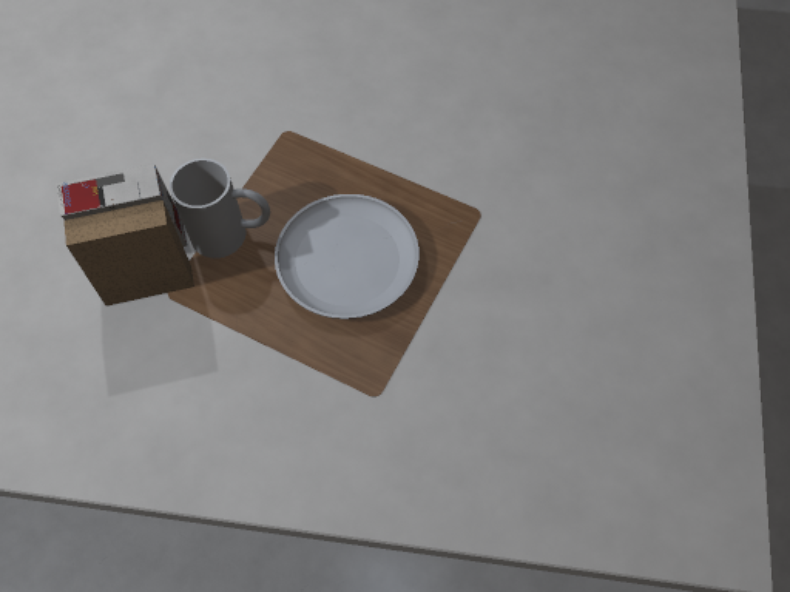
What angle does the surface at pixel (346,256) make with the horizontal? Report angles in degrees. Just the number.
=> 0
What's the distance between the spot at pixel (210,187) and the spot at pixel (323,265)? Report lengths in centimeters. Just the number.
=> 16
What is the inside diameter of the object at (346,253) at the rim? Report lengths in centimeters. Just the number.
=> 16
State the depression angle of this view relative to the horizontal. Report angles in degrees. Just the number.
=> 62
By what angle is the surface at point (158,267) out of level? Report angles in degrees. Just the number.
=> 90
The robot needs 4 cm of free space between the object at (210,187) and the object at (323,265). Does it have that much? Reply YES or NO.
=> NO
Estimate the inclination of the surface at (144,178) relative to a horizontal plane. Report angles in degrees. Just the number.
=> 11
